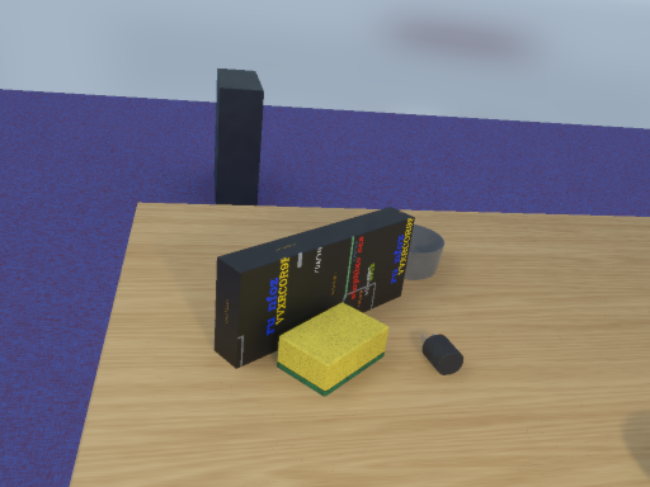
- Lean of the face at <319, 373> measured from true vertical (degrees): 0 degrees
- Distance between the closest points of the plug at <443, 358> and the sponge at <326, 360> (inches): 1.5 in
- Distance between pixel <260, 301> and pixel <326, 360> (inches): 3.3 in
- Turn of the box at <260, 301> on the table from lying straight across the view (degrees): 44 degrees
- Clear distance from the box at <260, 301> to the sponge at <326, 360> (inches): 0.3 in
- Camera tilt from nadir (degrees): 65 degrees
